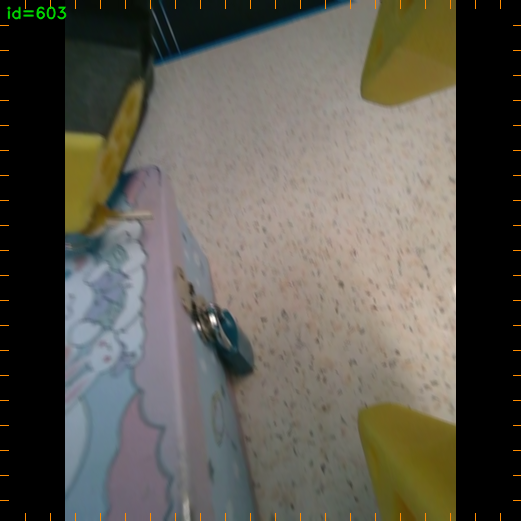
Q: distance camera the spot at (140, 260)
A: 12.3 cm
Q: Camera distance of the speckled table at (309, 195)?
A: 23.7 cm
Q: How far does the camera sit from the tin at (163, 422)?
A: 8.1 cm
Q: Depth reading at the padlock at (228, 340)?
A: 14.3 cm
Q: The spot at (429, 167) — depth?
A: 22.5 cm
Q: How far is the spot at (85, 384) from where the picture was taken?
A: 9.4 cm
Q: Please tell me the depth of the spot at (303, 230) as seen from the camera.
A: 21.5 cm
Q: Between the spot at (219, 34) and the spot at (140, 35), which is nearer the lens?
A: the spot at (140, 35)
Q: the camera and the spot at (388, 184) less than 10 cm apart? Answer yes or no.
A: no
